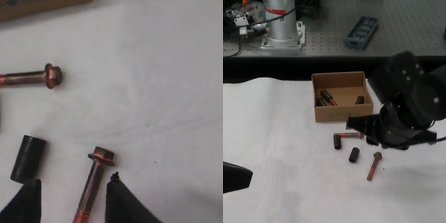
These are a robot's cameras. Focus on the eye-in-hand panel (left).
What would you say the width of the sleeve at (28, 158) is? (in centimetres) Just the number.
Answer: 1.8
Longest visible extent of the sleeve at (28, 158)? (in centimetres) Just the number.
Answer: 3.3
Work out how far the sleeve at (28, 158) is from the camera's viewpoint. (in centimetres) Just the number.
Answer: 18.6
